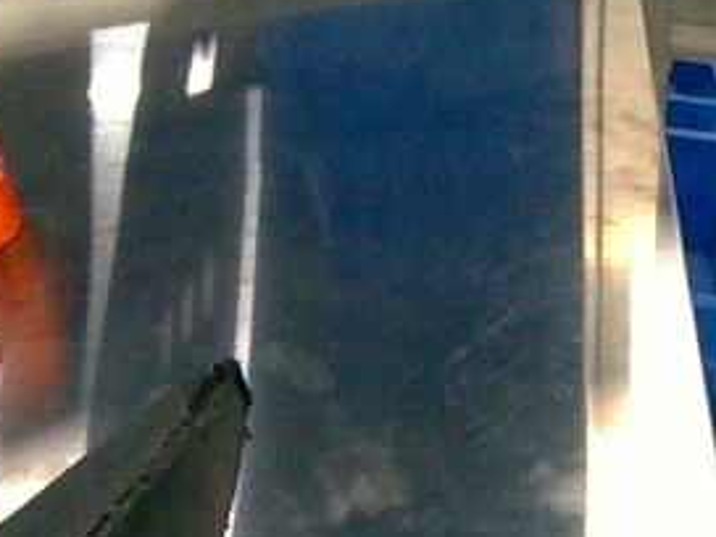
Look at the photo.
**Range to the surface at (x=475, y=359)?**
Approx. 413 millimeters

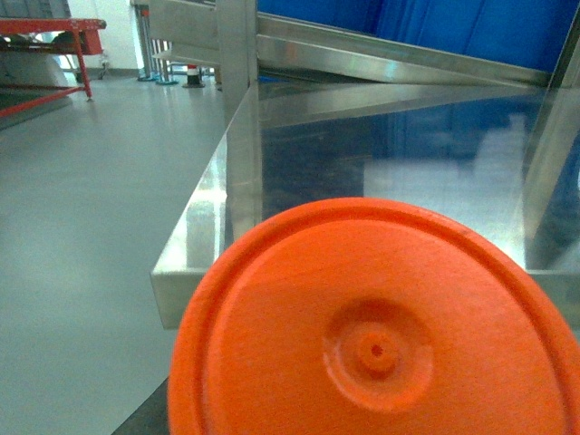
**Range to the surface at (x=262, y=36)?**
Approx. 635 millimeters

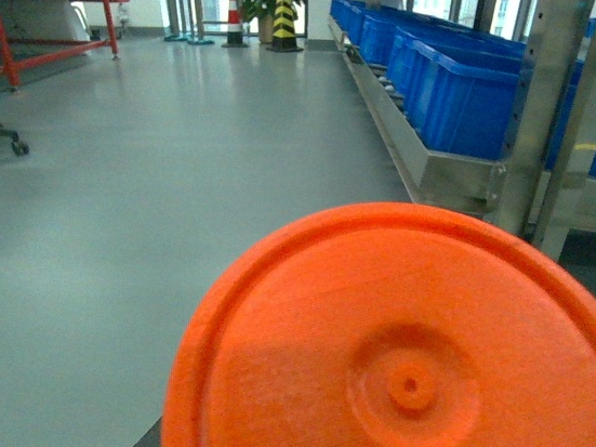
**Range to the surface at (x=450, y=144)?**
Approx. 821 millimeters

